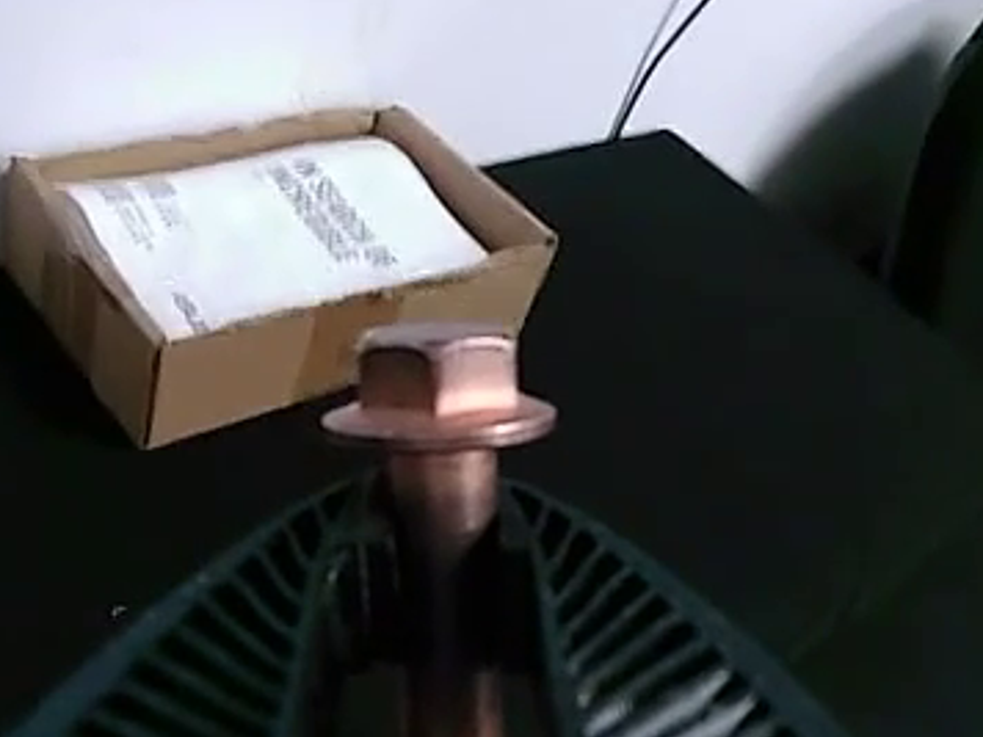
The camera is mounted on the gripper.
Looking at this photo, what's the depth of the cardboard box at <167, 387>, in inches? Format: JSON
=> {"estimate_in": 16.1}
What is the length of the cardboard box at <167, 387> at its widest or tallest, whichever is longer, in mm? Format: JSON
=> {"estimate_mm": 200}
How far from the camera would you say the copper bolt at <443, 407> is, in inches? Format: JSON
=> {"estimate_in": 4.6}
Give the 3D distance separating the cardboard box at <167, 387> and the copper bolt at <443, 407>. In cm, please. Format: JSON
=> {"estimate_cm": 31.3}
